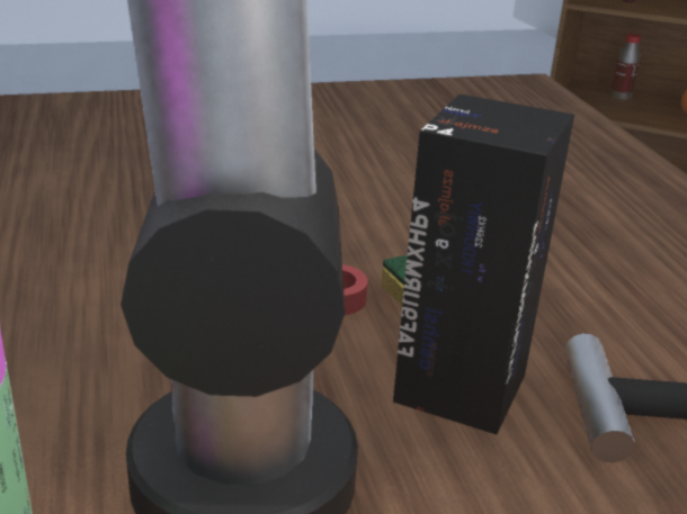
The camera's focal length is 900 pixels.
How far is the point at (224, 18) from me, looking through this camera?
The depth is 371 mm.
I need the actual distance from the point at (451, 358) to the box at (478, 255), not the on-screen one.
Roughly 79 mm.
Tell me whether the hammer at (636, 399) is closer to the camera than the point at (393, 304).
yes
